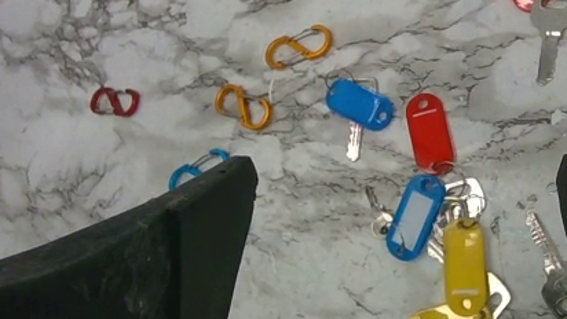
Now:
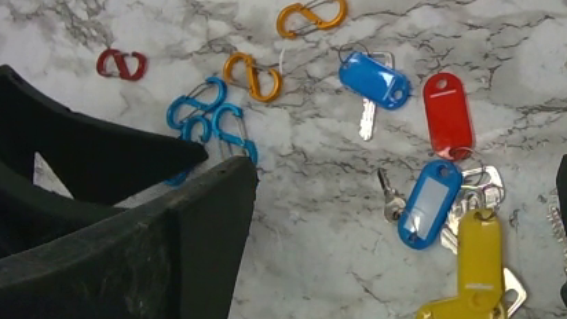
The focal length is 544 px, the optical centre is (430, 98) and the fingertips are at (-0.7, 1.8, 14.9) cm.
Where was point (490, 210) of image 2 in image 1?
[472, 219]
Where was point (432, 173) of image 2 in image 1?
[417, 188]
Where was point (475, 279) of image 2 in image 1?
[461, 285]
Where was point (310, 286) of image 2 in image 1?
[304, 304]
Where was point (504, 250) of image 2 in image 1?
[487, 256]
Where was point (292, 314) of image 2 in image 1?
out of view
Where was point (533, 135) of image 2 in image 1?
[509, 147]
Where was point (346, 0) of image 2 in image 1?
[330, 31]
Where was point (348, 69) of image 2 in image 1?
[335, 94]
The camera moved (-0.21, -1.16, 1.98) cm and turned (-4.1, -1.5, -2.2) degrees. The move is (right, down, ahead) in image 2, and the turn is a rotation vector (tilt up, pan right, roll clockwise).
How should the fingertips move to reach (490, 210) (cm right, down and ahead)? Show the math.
Same point in image 1: (472, 219)
Lens distortion: small
Corrected for the turn = (472, 219) rotated by (4.1, 1.5, 2.2) degrees = (482, 181)
Parallax in y = 181 − 210 = -29 px
Pixels from centre = 181 − 98 = 83 px
Depth = (focal length × move down − pixels from centre × move ahead) ÷ parallax = (544 × (-1.16) − 83 × 1.98) ÷ (-29) = (-631.04 − 164.34) ÷ (-29) = -795.38 ÷ (-29) = 27.4 cm
Right of the camera = (x − centre x) × depth ÷ focal length = (490 − 430) × 27.4 ÷ 544 = 3.0 cm
Down from the camera = (y − centre y) × depth ÷ focal length = (210 − 98) × 27.4 ÷ 544 = 5.6 cm
Offset = (right, down, depth) − fingertips = (3.0, 5.6, 27.4) − (-0.7, 1.8, 14.9) = (3.7, 3.8, 12.5) cm
Between the fingers? no
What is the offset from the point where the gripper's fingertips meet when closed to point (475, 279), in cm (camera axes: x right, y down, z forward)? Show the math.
Same point in image 1: (461, 285)
Lens distortion: small
Corrected for the turn = (461, 285) rotated by (4.1, 1.5, 2.2) degrees = (468, 244)
Parallax in y = 244 − 279 = -35 px
Pixels from centre = 244 − 98 = 146 px
Depth = (focal length × move down − pixels from centre × move ahead) ÷ parallax = (544 × (-1.16) − 146 × 1.98) ÷ (-35) = (-631.04 − 289.08) ÷ (-35) = -920.12 ÷ (-35) = 26.3 cm
Right of the camera = (x − centre x) × depth ÷ focal length = (475 − 430) × 26.3 ÷ 544 = 2.2 cm
Down from the camera = (y − centre y) × depth ÷ focal length = (279 − 98) × 26.3 ÷ 544 = 8.8 cm
Offset = (right, down, depth) − fingertips = (2.2, 8.8, 26.3) − (-0.7, 1.8, 14.9) = (2.9, 7.0, 11.4) cm
Between the fingers? no
